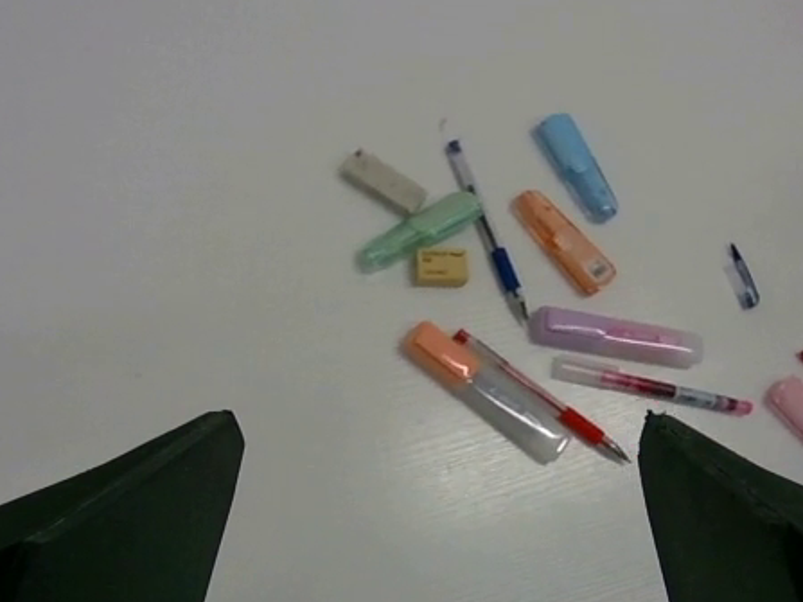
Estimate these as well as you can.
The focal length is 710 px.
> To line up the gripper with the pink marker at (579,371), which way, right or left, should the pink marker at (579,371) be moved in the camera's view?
left
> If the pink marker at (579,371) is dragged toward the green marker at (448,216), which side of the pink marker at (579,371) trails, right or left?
right
